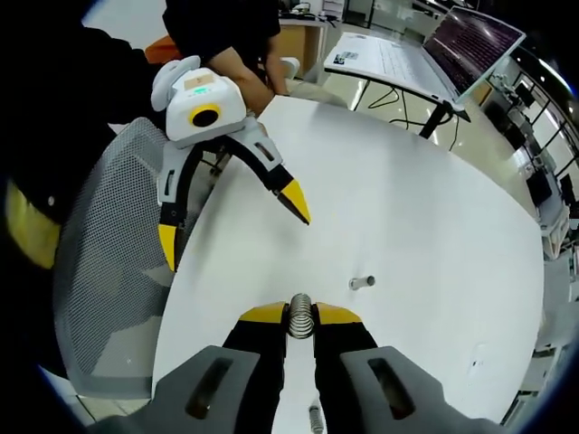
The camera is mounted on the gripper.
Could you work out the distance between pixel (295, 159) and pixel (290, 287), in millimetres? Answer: My estimate is 206 mm.
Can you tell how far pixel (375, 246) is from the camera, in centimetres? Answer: Roughly 26.2 cm from the viewpoint.
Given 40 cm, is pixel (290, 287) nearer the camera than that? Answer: yes
